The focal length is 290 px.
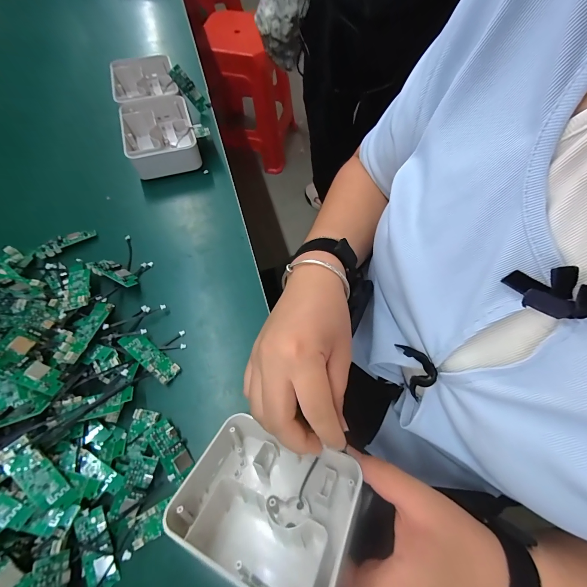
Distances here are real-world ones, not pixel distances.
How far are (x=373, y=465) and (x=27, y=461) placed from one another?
0.940 ft

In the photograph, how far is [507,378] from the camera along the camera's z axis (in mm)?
179

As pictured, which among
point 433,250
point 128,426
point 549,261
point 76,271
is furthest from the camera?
point 76,271

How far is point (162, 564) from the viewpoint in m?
0.247

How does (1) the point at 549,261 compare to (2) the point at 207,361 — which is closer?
(1) the point at 549,261

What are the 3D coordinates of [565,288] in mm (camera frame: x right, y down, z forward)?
(148, -3, 155)

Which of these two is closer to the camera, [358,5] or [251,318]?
[251,318]

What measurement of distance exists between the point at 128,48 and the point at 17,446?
0.977 meters

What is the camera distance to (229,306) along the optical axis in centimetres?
35.2

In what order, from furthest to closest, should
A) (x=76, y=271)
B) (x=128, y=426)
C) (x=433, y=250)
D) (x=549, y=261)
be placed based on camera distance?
(x=76, y=271) → (x=128, y=426) → (x=433, y=250) → (x=549, y=261)

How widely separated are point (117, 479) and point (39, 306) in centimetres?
19.1

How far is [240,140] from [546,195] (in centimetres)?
129.7

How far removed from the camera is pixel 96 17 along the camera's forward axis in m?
0.750

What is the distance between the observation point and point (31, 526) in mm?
228

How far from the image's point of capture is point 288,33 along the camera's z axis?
30.26 inches

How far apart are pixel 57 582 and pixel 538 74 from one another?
47.4 centimetres

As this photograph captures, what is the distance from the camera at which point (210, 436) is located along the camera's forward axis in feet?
0.950

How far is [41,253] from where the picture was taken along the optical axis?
35.9cm

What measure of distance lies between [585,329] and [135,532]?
0.365 m

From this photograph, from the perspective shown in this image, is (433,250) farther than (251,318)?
No

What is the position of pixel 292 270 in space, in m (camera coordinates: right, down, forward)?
(-0.001, -0.021, 0.264)

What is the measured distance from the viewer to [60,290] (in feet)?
1.073

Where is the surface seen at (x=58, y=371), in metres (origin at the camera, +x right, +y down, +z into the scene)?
(-0.233, 0.077, 0.283)
